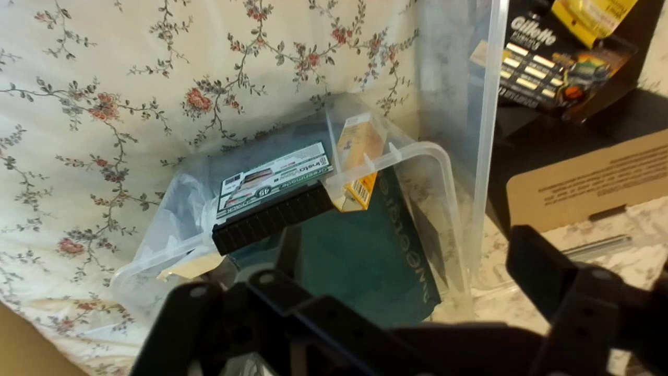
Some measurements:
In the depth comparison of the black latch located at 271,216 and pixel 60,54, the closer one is the black latch located at 271,216.
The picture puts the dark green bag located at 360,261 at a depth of 52 cm.
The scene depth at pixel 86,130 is 53 cm.
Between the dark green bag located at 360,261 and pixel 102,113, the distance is 41 cm.
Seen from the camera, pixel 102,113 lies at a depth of 53 cm.
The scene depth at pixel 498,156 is 53 cm.
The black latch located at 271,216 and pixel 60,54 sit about 35 cm from each other.
